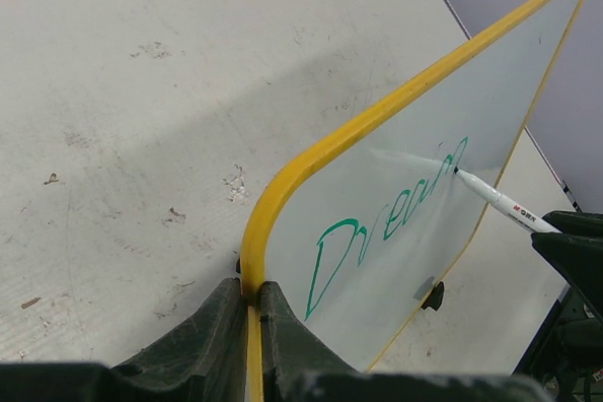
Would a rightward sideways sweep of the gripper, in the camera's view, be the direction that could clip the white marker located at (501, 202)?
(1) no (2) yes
(2) yes

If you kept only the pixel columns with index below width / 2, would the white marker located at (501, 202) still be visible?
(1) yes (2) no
(2) no

